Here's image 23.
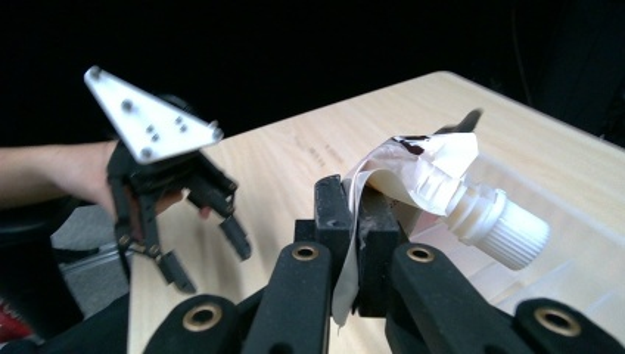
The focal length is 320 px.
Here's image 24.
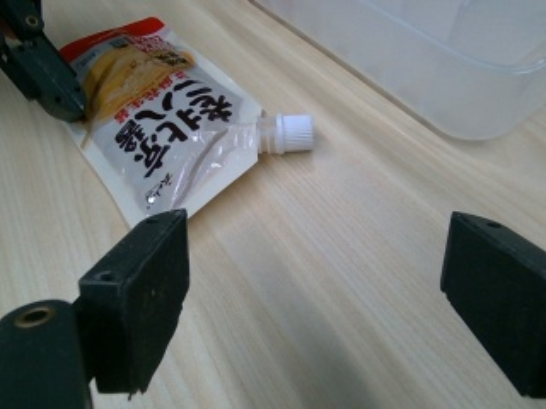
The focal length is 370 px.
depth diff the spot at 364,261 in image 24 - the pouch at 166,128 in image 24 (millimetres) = -30
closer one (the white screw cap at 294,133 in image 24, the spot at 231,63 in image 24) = white screw cap at 294,133 in image 24
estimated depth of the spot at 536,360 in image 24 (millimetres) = 65
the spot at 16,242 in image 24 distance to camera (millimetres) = 182
